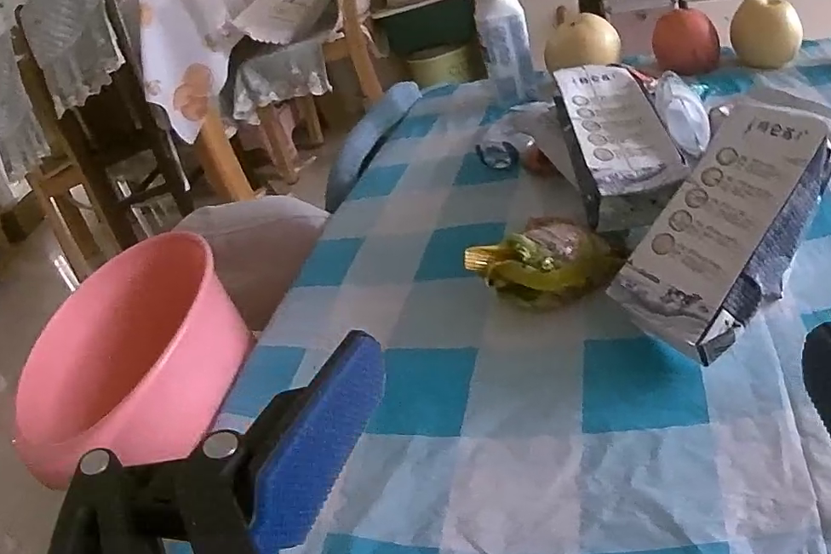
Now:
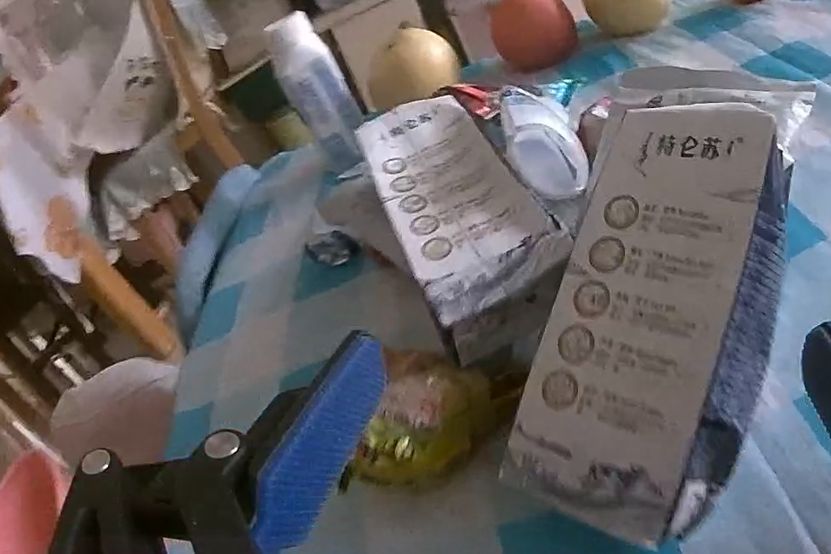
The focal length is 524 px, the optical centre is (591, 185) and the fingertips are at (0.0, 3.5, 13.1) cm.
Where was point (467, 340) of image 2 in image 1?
[606, 213]
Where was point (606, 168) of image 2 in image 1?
[723, 132]
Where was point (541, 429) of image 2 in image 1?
[644, 265]
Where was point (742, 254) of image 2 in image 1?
[789, 191]
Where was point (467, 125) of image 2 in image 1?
[635, 90]
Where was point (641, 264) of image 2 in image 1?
[731, 185]
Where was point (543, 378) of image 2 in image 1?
[654, 236]
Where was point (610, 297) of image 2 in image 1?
[708, 199]
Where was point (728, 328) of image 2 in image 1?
[770, 227]
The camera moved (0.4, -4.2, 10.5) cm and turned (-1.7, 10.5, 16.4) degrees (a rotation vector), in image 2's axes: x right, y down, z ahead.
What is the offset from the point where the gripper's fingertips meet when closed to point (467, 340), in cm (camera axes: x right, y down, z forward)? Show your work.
In image 1: (606, 213)
Lens distortion: small
With the camera's turn undone = (606, 213) rotated by (1.7, -10.5, -16.4) degrees = (516, 206)
Parallax in y = 206 − 340 = -134 px
Pixels from centre = 206 − 185 = 21 px
Depth = (focal length × move down − pixels from centre × move ahead) ÷ parallax = (524 × (-4.2) − 21 × 10.5) ÷ (-134) = (-2200.8 − 220.5) ÷ (-134) = -2421.3 ÷ (-134) = 18.1 cm
Right of the camera ≈ -4.5 cm
Down from the camera ≈ 5.6 cm
From the fingertips = (right, down, depth) − fingertips = (-4.5, 5.6, 18.1) − (0.0, 3.5, 13.1) = (-4.5, 2.1, 5.0) cm
Between the fingers? no
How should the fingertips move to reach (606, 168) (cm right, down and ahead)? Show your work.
In image 1: (723, 132)
Lens distortion: small
With the camera's turn undone = (723, 132) rotated by (1.7, -10.5, -16.4) degrees = (604, 97)
Parallax in y = 97 − 168 = -71 px
Pixels from centre = 97 − 185 = -88 px
Depth = (focal length × move down − pixels from centre × move ahead) ÷ parallax = (524 × (-4.2) − (-88) × 10.5) ÷ (-71) = (-2200.8 − (-924)) ÷ (-71) = -1276.8 ÷ (-71) = 18.0 cm
Right of the camera = (x − centre x) × depth ÷ focal length = (606 − 591) × 18.0 ÷ 524 = 0.5 cm
Down from the camera = (y − centre y) × depth ÷ focal length = (168 − 185) × 18.0 ÷ 524 = -0.6 cm
From the fingertips = (right, down, depth) − fingertips = (0.5, -0.6, 18.0) − (0.0, 3.5, 13.1) = (0.5, -4.1, 4.9) cm
Between the fingers? no
